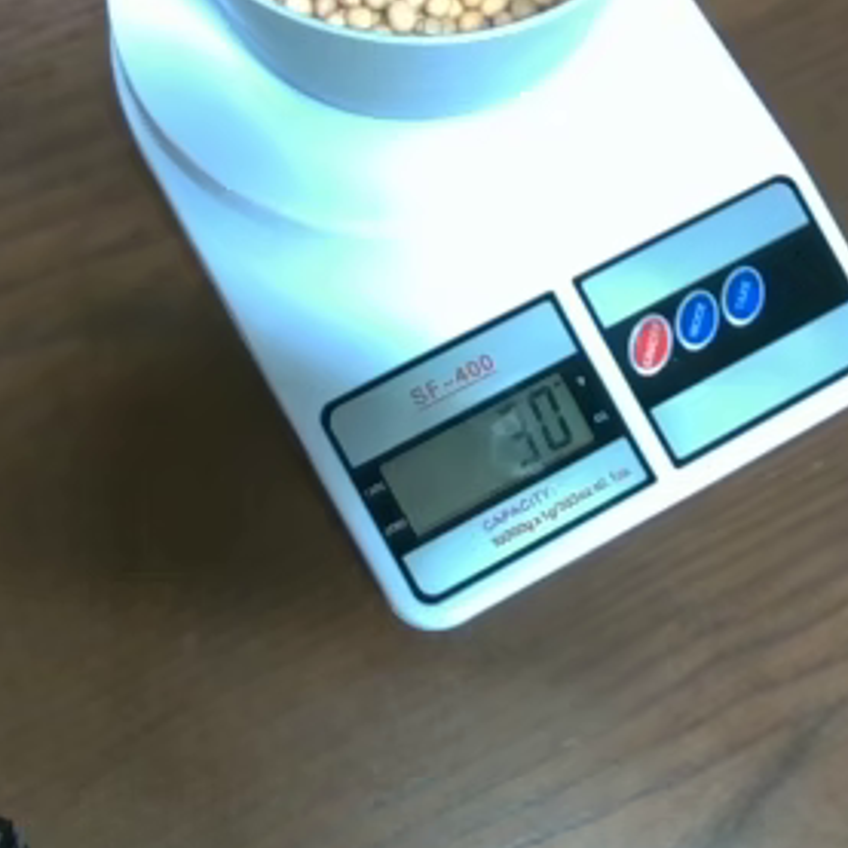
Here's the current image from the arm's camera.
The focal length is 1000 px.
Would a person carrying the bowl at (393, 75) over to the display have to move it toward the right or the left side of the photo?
right

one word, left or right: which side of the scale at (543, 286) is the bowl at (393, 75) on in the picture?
left

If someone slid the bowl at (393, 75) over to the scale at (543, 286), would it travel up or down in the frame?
down

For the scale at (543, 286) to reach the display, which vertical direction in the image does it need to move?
down

